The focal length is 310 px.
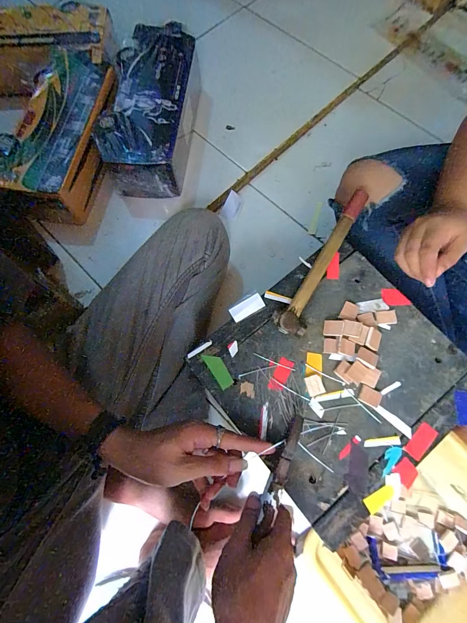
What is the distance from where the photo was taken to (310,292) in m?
0.404

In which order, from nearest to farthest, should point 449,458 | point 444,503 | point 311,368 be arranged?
point 311,368 → point 449,458 → point 444,503

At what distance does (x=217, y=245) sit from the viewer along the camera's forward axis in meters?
0.536

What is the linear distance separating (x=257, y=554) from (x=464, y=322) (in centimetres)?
45.4

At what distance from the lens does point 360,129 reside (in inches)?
29.45

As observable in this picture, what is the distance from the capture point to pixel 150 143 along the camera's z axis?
592mm

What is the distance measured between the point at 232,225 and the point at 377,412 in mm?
471

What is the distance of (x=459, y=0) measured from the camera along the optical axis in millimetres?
816

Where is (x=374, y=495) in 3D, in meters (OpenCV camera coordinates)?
(0.157, 0.204, 0.346)

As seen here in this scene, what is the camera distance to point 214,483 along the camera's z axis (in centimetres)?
35.5

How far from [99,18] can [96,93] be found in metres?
0.237

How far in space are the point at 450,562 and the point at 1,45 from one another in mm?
1262

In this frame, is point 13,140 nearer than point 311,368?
No

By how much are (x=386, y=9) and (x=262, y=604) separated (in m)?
1.229

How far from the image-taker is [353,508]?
1.127ft

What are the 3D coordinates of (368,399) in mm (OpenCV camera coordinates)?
(162, 106, 375)

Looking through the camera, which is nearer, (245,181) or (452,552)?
(452,552)

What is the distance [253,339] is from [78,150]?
0.511m

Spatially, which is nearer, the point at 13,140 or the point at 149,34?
the point at 13,140

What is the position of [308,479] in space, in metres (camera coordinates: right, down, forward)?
(0.085, 0.190, 0.353)

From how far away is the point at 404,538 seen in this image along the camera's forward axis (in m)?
0.496

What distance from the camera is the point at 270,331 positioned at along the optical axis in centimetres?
40.6

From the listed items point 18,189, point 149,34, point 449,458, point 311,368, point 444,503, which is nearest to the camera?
point 311,368
